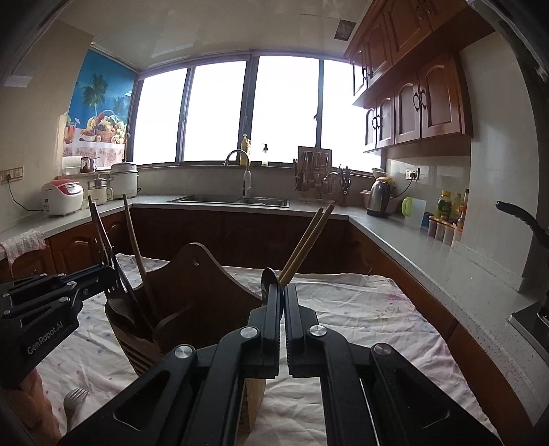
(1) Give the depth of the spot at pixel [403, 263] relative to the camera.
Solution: 21.3 in.
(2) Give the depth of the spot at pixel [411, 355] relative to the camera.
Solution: 9.7 in.
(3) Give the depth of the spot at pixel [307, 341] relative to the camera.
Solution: 2.8 in.
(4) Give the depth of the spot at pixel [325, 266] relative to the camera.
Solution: 49.6 in.
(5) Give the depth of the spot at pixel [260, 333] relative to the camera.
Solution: 3.0 in.
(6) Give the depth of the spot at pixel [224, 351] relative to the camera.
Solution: 2.5 in.
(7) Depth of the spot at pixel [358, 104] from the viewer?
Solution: 57.5 in.
